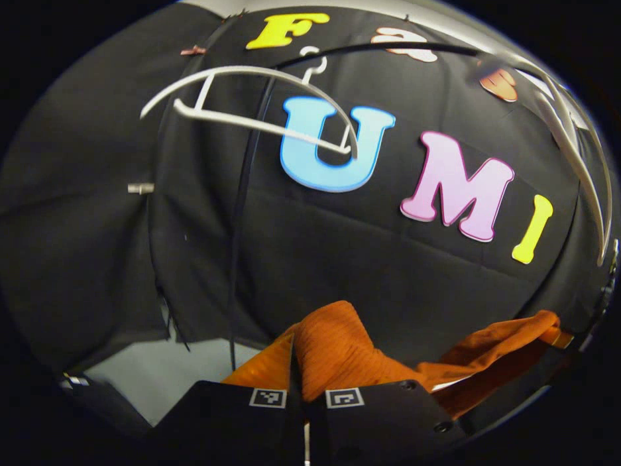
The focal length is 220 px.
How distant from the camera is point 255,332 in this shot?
1.03 meters

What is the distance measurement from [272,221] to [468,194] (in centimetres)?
63.4

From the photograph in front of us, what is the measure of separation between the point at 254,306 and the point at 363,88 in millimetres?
1076

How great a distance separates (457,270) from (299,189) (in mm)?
609

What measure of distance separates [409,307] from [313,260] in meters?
0.42

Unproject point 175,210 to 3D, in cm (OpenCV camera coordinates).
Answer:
(-55.9, -10.8, 74.7)

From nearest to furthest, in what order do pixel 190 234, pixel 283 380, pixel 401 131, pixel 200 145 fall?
1. pixel 283 380
2. pixel 401 131
3. pixel 200 145
4. pixel 190 234

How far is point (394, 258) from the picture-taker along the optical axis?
632 mm

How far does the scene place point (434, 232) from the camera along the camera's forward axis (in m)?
0.56

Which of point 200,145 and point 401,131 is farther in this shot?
point 200,145

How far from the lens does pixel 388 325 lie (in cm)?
74.4

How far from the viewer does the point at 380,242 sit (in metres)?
0.63

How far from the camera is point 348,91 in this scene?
48.4 cm

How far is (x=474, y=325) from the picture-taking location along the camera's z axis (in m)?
0.58

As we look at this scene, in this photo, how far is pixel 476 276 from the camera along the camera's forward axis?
55.9cm

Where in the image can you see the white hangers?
(253,116)

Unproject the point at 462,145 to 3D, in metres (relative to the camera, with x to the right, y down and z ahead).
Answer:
(0.449, -0.292, 0.452)

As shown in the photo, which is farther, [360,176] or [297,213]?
[297,213]
